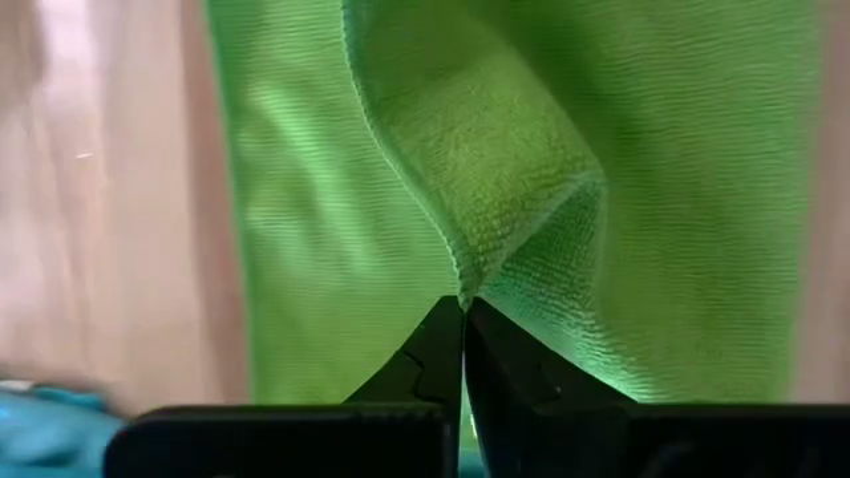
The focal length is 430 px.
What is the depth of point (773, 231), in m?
0.154
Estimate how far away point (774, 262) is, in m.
0.156
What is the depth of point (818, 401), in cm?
16.9
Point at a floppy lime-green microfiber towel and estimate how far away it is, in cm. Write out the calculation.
Pixel: (635, 237)
Endpoints: (235, 201), (805, 201)
Apparent span = 805 − 235 = 570 px
Real span ≈ 22.3 cm
Distance from the camera = focal length × real span / apparent span = 430 × 22.3 / 570 = 16.8 cm
